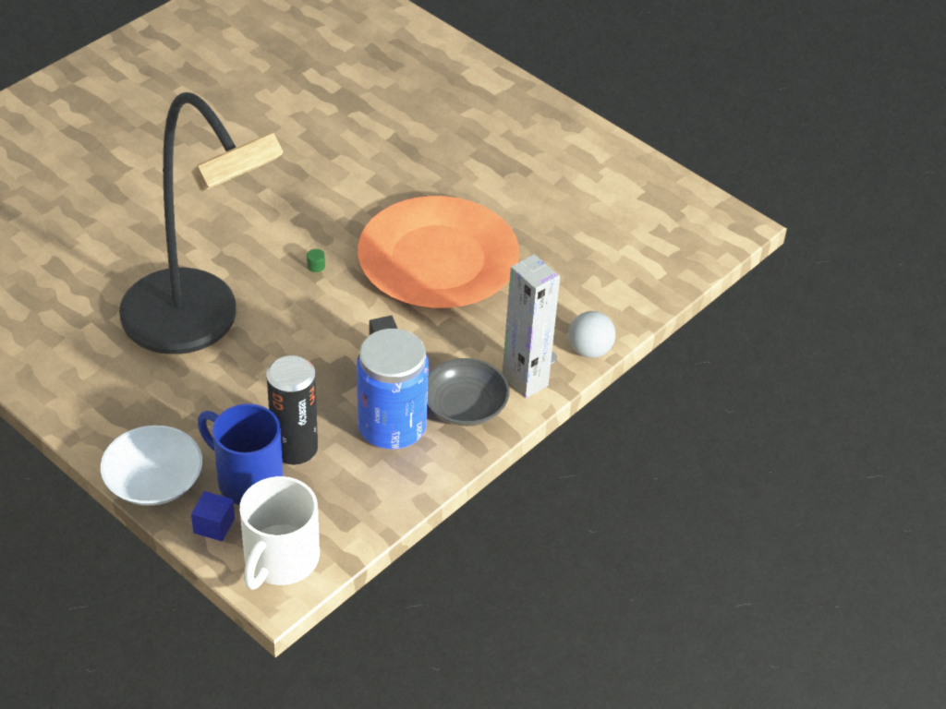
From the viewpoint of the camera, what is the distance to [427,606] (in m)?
2.735

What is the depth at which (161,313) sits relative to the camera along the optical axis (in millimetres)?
2127

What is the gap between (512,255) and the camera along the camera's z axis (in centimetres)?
222.7

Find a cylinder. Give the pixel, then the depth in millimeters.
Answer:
(316, 260), 2196 millimeters

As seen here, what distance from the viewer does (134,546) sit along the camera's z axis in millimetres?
2790

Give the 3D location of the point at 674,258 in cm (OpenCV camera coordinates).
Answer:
(25.9, -12.3, 225.5)

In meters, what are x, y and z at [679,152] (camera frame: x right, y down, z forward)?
(0.412, -0.402, 3.501)

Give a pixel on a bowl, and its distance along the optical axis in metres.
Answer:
[466, 391], 2.079 metres

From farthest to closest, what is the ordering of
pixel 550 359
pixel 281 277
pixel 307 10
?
1. pixel 307 10
2. pixel 281 277
3. pixel 550 359

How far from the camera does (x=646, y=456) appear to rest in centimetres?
296.0

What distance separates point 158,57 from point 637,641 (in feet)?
3.715

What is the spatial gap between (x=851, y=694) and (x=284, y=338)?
1.097 m

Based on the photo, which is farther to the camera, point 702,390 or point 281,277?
point 702,390

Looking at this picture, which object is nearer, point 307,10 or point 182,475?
point 182,475

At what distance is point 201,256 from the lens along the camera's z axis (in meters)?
2.223

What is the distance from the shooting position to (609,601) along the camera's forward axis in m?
2.755

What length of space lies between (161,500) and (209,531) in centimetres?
6.2

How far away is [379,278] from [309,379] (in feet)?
1.025

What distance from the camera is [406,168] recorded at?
2.353 metres
